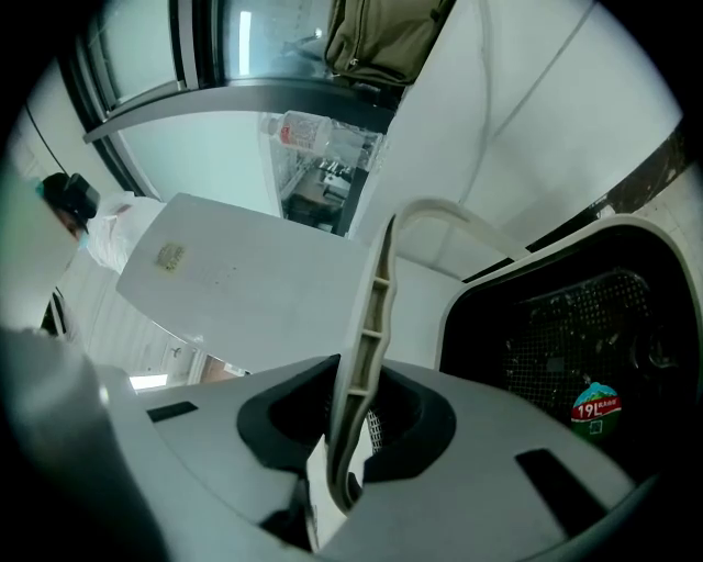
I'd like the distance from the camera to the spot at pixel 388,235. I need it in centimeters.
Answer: 10.2 cm, roughly.
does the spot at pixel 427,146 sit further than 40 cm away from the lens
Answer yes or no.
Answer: No
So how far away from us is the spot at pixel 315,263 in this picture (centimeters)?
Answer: I'd say 31.2 cm.
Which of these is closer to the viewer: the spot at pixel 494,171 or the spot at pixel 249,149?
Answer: Should be the spot at pixel 494,171.
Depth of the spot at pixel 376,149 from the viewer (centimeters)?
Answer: Approximately 26.2 cm.
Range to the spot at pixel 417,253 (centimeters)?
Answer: Estimated at 36.9 cm.
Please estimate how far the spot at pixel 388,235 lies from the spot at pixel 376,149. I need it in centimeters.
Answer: Roughly 26.5 cm.
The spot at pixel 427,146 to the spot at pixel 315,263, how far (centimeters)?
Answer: Close to 27.5 cm.
